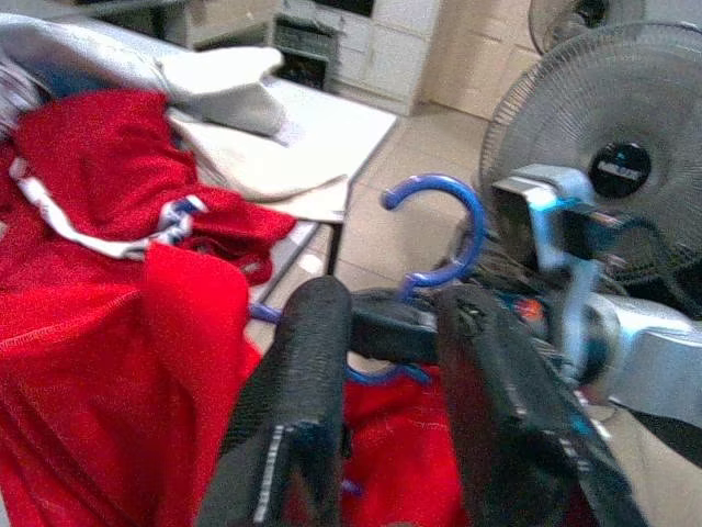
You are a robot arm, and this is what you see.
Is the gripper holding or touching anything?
The gripper's fingers are around or right by the blue hanger, just below its hook, though it's hard to tell if they are gripping it.

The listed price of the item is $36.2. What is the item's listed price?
$36.2

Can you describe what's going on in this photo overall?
A gripper with two dark fingers reaches toward a blue plastic hanger in a room with a tiled floor. Bright red cloth fills the lower left, and a white table behind it has more red and pale fabric on it. A large fan and some robot-like equipment are on the right, with pale cabinets and a door in the background.

Depth reading at the point at (588, 87)? Roughly is fine.
68 cm

depth check: the point at (18, 474) vs the point at (339, 417), which is farther
The point at (18, 474)

170 cm — is the standing fan at (603, 132) closer than that to the camera?
Yes

From where this photo was taken, how far away is the point at (529, 358)? Roughly is fine.
7 cm

